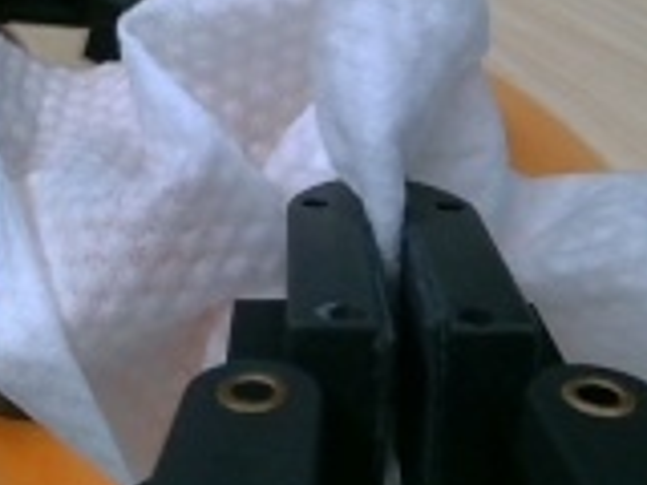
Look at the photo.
Input: Distance of the white wipe seen at (240,204) from the lens? [millimeters] Return JSON.
Output: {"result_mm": 109}
Input: Distance of the spot at pixel (297,147) from the lens? [millimeters] Return JSON.
Output: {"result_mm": 125}
Input: Distance of the spot at pixel (260,90) from the lens? [millimeters] Return JSON.
Output: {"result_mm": 132}
Input: Distance of the spot at pixel (446,127) from the lens? [millimeters] Return JSON.
Output: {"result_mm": 122}
Input: Distance of the spot at pixel (46,147) from the lens? [millimeters] Return JSON.
Output: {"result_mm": 121}
Input: Distance of the spot at pixel (313,422) from the lens? [millimeters] Return JSON.
Output: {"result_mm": 66}
Input: The white wipe seen at (240,204) and the spot at pixel (503,78): distance? [millimeters] Return JSON.
Output: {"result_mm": 178}
Input: Guess how far the spot at pixel (503,78) is from the lens. [millimeters] Return JSON.
Output: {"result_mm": 269}
